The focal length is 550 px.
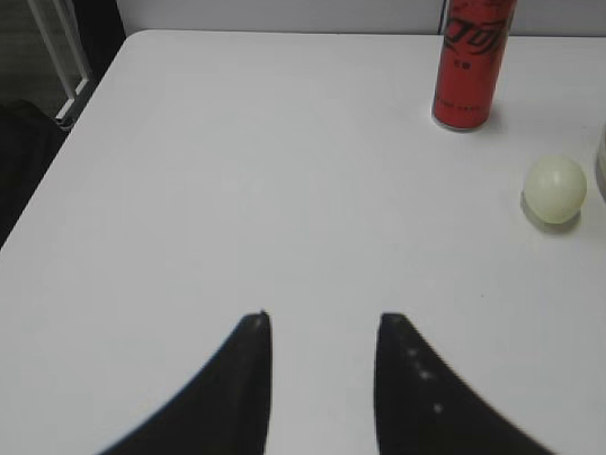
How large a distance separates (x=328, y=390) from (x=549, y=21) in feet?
1.63

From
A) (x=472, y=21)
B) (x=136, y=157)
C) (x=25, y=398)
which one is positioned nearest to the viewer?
(x=25, y=398)

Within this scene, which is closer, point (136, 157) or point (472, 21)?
point (472, 21)

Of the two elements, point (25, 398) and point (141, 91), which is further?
point (141, 91)

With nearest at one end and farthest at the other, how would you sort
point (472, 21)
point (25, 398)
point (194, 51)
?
point (25, 398)
point (472, 21)
point (194, 51)

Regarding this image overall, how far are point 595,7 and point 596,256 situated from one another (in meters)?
0.34

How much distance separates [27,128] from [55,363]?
82.5 cm

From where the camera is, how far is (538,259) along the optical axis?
409 millimetres

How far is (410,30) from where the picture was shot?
645 millimetres

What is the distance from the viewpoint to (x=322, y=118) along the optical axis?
0.54 m

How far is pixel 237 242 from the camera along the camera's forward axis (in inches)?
17.39

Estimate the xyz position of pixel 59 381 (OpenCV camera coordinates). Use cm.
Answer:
(-16.2, 10.2, 37.9)

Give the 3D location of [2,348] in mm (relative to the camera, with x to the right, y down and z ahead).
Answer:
(-210, 85, 398)

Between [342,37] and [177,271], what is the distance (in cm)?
37.0

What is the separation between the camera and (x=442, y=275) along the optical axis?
0.41 metres

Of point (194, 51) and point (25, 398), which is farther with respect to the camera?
point (194, 51)

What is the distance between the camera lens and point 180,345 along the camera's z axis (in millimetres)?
387

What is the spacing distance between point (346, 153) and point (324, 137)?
31mm

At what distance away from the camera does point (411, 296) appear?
39.6 cm

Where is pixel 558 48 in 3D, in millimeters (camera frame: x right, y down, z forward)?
(280, -196, 602)

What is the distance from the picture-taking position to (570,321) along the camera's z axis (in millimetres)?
374

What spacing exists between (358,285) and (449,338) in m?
0.07

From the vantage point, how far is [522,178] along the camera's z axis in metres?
0.47
